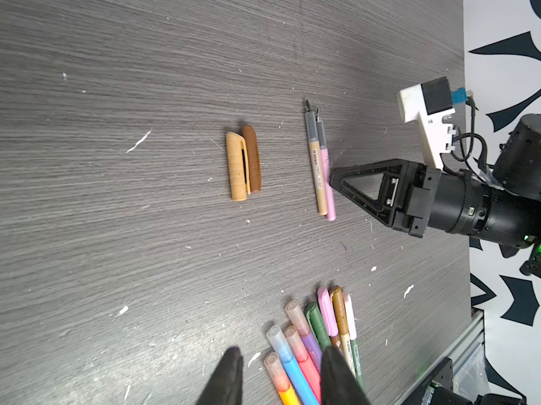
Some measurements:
Q1. Let me know the depth of the spot at 485,255.
A1. Estimated at 674 millimetres.

Q2. Let me know the depth of the spot at 350,262.
A2. Estimated at 378 millimetres.

Q3. Let me know the depth of the spot at 120,54.
A3. Estimated at 212 millimetres.

Q4. Let me know the depth of the spot at 94,334.
A4. Estimated at 204 millimetres.

